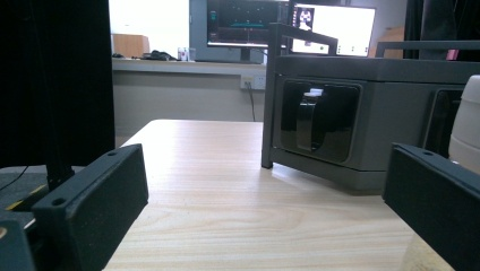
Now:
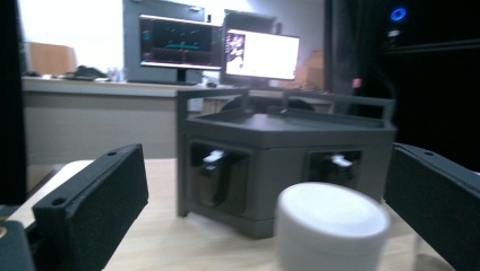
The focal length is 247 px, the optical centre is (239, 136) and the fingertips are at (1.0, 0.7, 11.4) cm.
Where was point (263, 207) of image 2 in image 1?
[371, 154]
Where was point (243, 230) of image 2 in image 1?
[342, 183]
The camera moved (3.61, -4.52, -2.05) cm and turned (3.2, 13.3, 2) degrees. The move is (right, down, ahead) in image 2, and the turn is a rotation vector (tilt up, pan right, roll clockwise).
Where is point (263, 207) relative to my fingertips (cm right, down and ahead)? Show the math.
Same point in image 1: (371, 154)
Lens distortion: small
With the camera's turn undone = (371, 154) rotated by (-3.2, -13.3, -2) degrees = (306, 162)
Disparity in y = 162 - 207 = -45 px
Pixels from centre = 162 - 136 = 26 px
Depth = (focal length · move down - pixels from centre · move ahead) / disparity = (247 · (-4.52) - 26 · (-2.05)) / (-45) = (-1116.44 - (-53.3)) / (-45) = -1063.14 / (-45) = 23.6 cm
Right of the camera = (x - centre x) · depth / focal length = (263 - 239) · 23.6 / 247 = 2.3 cm
Down from the camera = (y - centre y) · depth / focal length = (207 - 136) · 23.6 / 247 = 6.8 cm
From the fingertips = (right, down, depth) - fingertips = (2.3, 6.8, 23.6) - (1.0, 0.7, 11.4) = (1.3, 6.1, 12.2) cm
Would closing now pinch that exact spot? no
